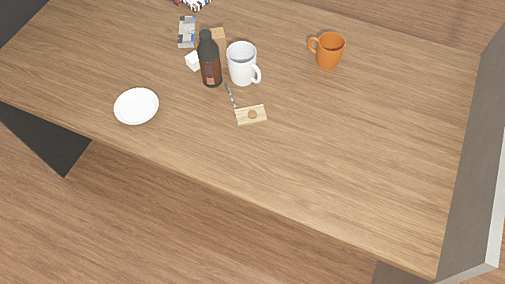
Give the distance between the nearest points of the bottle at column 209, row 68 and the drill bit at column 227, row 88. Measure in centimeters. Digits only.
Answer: 1
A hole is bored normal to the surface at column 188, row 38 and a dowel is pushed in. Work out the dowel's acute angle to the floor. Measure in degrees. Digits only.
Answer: 89
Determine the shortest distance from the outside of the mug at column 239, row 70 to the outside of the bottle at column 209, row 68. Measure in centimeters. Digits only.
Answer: 2
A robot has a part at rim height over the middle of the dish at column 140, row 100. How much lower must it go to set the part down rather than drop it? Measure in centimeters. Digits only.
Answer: 2
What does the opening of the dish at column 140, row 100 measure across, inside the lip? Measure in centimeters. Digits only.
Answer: 11
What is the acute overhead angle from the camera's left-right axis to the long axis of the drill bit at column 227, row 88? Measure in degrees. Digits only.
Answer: 70
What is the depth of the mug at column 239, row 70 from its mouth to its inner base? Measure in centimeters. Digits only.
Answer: 9
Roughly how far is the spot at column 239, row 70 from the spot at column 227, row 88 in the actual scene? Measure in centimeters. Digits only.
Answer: 7
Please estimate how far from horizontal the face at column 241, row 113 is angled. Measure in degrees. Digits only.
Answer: 1
